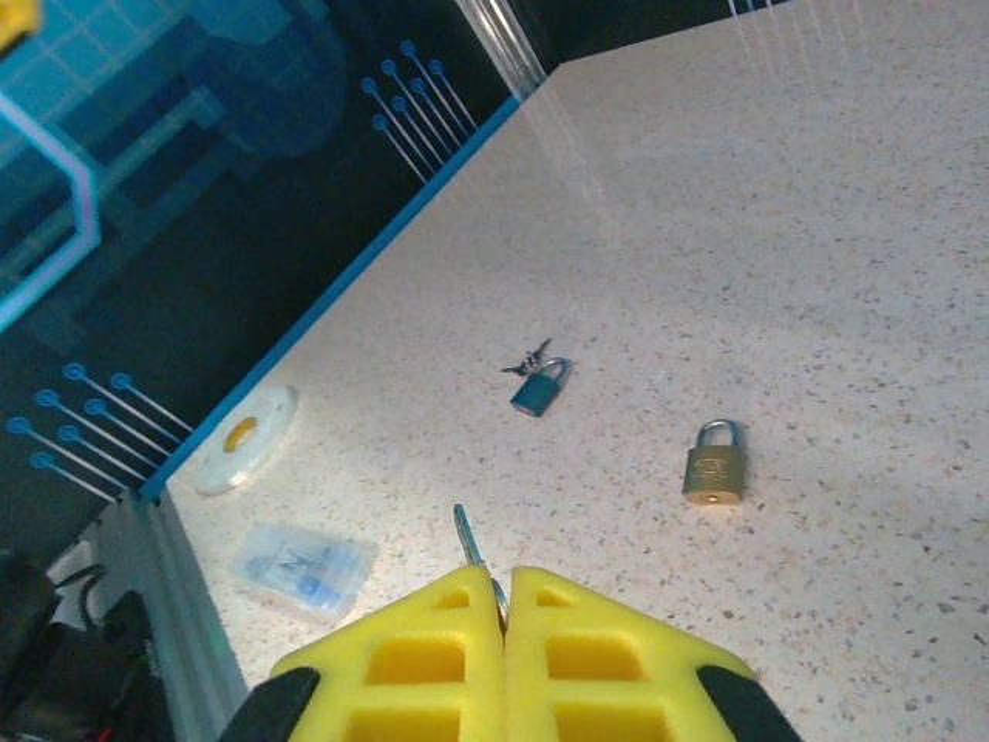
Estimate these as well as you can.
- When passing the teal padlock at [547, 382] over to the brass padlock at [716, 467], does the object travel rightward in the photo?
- Yes
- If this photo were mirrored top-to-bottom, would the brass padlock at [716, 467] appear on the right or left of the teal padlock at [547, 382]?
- Right
